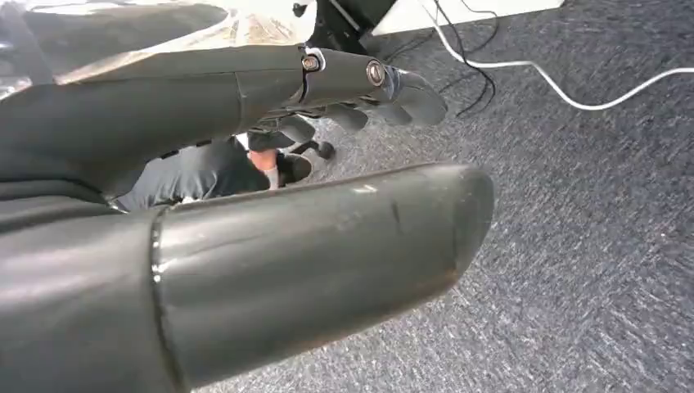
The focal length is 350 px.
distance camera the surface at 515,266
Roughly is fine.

Around 25 inches.

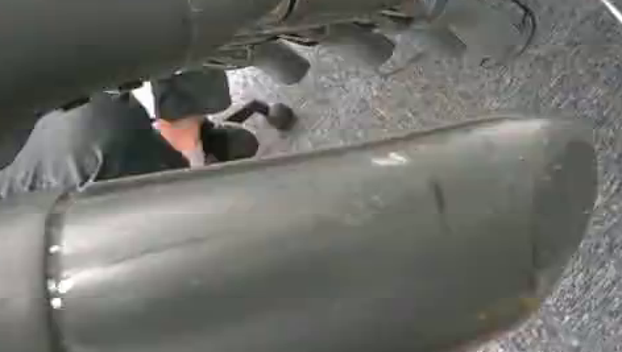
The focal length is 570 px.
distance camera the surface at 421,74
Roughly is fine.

Around 42 inches.

